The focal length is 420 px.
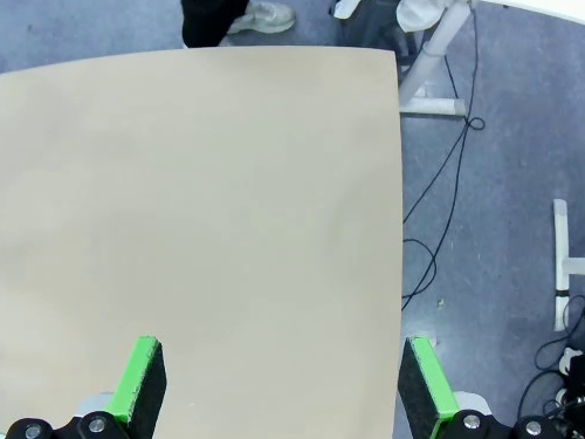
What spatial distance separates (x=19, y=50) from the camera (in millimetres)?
1511

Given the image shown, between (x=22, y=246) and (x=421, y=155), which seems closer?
(x=22, y=246)

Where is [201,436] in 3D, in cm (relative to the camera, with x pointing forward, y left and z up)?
(51.9, 12.2, -29.5)

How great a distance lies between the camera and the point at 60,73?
22.48 inches

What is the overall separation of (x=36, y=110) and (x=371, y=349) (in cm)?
60.6

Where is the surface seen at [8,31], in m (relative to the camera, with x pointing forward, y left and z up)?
(1.524, 1.301, 0.897)

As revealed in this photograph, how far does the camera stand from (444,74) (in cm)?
147.7

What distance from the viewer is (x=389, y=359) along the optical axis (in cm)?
52.8

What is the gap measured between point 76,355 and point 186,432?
0.19 meters

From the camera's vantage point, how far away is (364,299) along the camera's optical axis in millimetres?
536

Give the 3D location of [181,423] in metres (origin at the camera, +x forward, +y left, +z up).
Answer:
(0.521, 0.149, -0.278)

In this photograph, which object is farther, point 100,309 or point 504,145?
point 504,145

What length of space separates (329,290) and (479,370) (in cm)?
115.5

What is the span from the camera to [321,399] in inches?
20.63

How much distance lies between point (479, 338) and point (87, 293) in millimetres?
1329

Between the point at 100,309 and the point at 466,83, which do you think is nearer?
the point at 100,309

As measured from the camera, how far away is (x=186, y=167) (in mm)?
554

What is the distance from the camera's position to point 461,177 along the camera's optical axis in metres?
1.44

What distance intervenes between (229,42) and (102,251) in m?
1.18

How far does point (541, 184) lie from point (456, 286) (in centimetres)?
52.8

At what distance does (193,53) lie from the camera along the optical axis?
0.57m
